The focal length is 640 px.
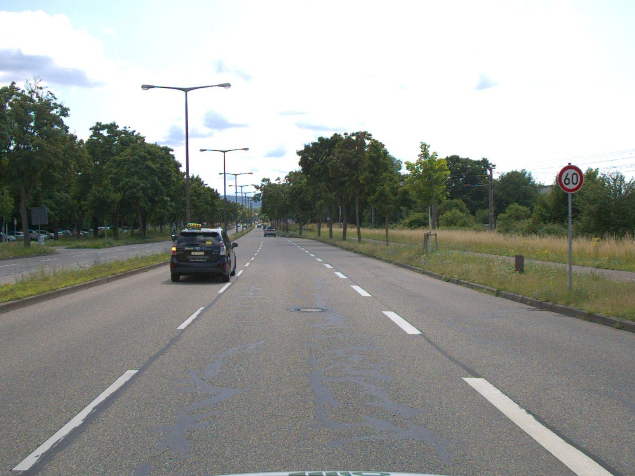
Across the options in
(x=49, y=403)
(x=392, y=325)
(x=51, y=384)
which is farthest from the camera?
(x=392, y=325)

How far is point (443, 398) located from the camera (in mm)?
6132

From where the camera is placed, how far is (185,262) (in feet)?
58.9

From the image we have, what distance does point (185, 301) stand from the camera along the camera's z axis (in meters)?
14.0

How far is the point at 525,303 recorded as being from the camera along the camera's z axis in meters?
15.0

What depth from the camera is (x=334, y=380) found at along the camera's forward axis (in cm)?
692

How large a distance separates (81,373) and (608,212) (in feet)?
145

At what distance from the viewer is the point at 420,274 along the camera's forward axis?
2380cm

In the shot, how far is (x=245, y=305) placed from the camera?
13357mm

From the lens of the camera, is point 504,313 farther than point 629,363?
Yes

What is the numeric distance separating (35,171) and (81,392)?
4324cm

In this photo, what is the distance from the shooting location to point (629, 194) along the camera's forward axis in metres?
43.7

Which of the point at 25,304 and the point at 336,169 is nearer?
the point at 25,304

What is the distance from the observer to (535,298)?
14837 mm

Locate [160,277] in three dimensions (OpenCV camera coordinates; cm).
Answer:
(-515, 123, 2096)

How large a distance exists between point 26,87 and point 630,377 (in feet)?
156

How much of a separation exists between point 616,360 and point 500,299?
290 inches

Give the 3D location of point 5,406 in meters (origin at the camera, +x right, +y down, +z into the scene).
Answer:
(-2.72, 1.40, 5.56)

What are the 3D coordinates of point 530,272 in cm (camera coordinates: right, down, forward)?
(607, 94, 1836)

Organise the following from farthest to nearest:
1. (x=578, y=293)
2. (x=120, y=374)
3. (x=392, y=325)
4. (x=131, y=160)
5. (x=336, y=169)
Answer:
(x=131, y=160) → (x=336, y=169) → (x=578, y=293) → (x=392, y=325) → (x=120, y=374)

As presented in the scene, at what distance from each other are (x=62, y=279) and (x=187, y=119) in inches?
992

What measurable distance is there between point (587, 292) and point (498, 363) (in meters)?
7.08
